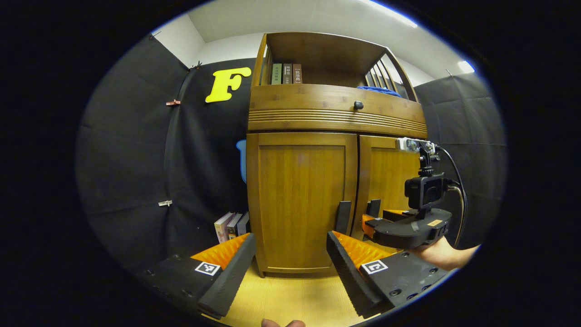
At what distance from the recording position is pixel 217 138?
2.529 ft

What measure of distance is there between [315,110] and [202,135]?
73.1 cm

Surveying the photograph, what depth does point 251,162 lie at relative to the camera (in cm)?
35.5

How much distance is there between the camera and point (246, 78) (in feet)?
2.505

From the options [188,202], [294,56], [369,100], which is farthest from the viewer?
[188,202]

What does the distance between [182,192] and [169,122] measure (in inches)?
21.25

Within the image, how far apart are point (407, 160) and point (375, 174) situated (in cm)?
13.8

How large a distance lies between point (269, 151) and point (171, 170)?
0.797 meters

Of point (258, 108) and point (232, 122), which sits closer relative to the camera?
point (258, 108)

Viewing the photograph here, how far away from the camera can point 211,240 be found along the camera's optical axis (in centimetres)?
78.6

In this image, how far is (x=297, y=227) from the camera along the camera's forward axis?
0.369 meters

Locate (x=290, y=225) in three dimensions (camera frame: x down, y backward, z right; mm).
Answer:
(187, -369, 1)

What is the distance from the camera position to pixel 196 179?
30.05 inches

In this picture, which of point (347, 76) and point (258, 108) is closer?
point (258, 108)

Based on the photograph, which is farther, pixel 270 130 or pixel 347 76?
pixel 347 76

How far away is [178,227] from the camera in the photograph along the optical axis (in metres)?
0.705

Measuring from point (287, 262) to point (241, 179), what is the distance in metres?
0.564

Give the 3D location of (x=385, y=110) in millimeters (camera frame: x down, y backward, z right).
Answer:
(-184, -330, 280)

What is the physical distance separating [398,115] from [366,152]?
18.7 cm

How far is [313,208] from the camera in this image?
36.3cm

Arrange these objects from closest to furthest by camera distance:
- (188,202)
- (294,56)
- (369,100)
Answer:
(369,100) < (294,56) < (188,202)

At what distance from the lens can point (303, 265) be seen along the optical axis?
0.383 m

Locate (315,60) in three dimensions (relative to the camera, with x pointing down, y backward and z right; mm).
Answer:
(-664, -596, 140)
